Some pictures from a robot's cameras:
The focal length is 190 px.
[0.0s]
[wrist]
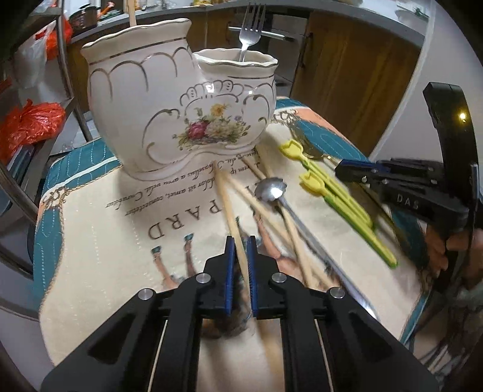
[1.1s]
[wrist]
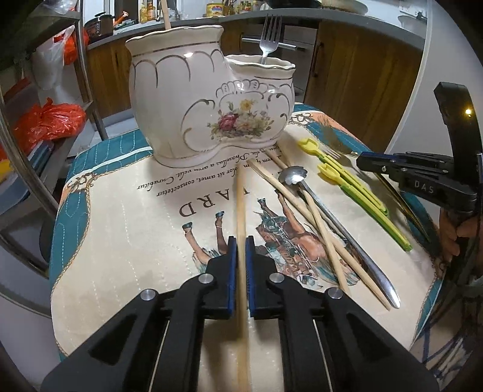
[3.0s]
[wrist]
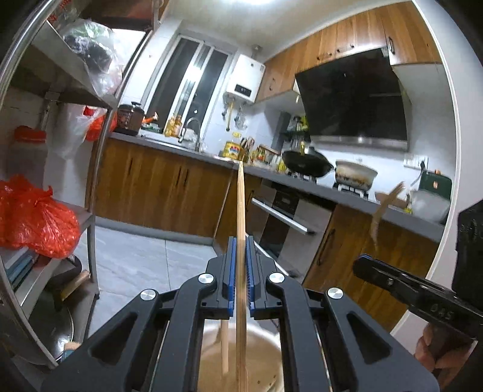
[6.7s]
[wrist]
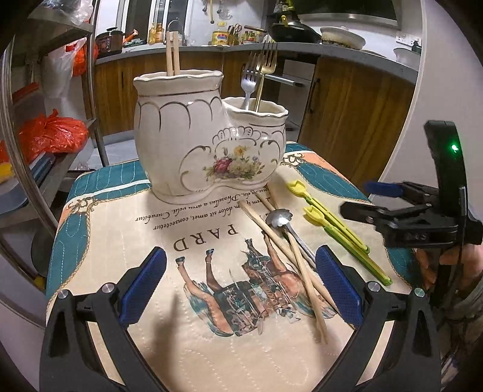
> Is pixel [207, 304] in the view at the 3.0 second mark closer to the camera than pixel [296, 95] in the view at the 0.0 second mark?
yep
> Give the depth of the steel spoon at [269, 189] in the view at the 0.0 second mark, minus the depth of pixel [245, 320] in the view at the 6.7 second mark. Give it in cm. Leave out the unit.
4.0
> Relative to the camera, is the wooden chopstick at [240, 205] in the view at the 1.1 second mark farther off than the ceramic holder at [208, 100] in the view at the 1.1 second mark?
yep
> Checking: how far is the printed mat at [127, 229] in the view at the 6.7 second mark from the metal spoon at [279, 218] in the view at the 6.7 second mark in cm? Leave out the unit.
15.2
